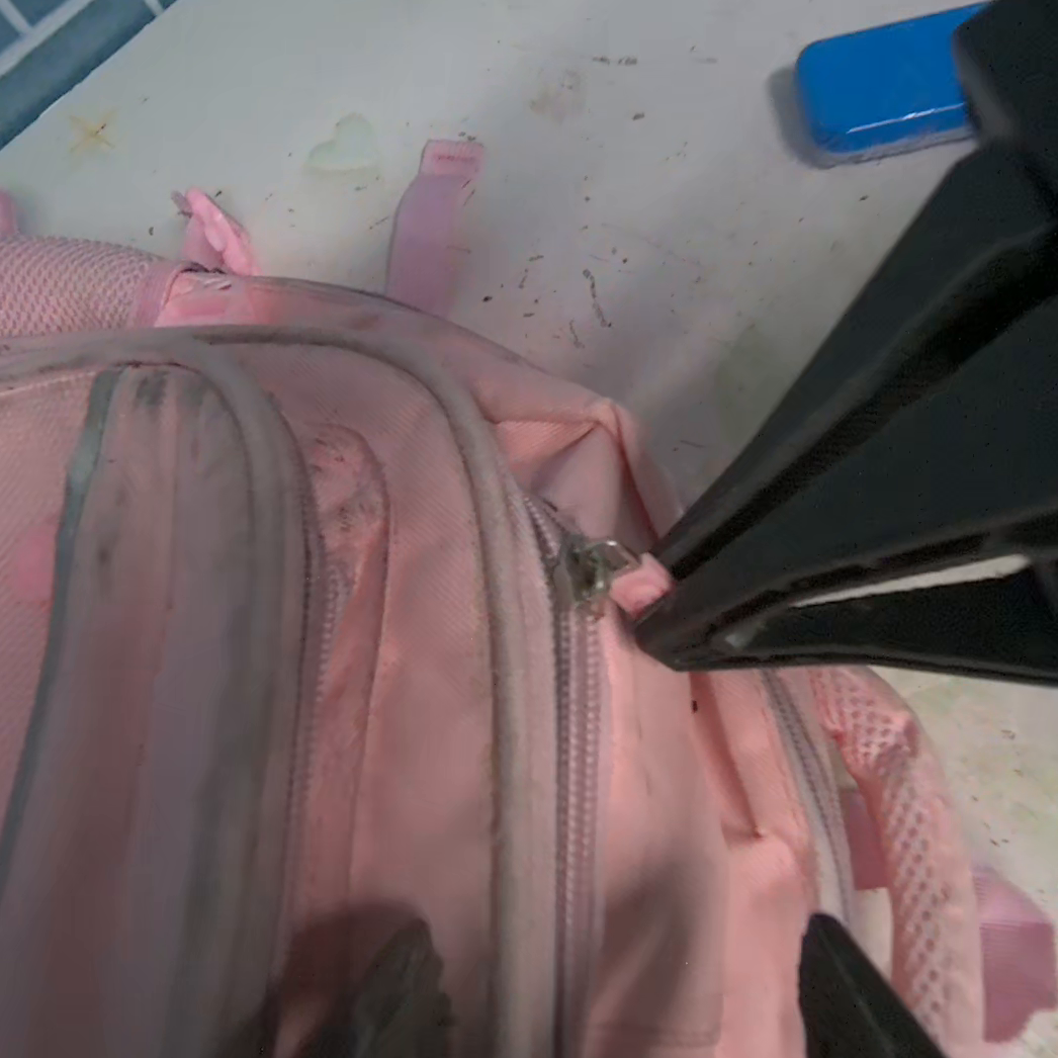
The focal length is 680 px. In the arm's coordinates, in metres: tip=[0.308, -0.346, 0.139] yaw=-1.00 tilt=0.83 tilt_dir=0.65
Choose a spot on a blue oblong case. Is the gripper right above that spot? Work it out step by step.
Blue oblong case: pixel (878, 98)
Where the gripper would land: (612, 939)
Gap right in the image ≈ 0.103 m
Gap up in the image ≈ 0.271 m
Image right, in the arm's axes = (cos(yaw), sin(yaw)) = (cos(-1.00), sin(-1.00)) = (0.540, -0.841)
Image up, in the arm's axes = (-sin(yaw), cos(yaw)) = (0.841, 0.540)
Move = gap right × image right + gap up × image up = 0.103 × (0.540, -0.841) + 0.271 × (0.841, 0.540) = (0.284, 0.060) m
Goal = tip + move = (0.308, -0.346) + (0.284, 0.060) = (0.592, -0.286) m
Distance to move = √(0.284² + 0.060²) = 0.290 m
Lined up (within 0.02 m)? 0.290 ≥ 0.02, so no
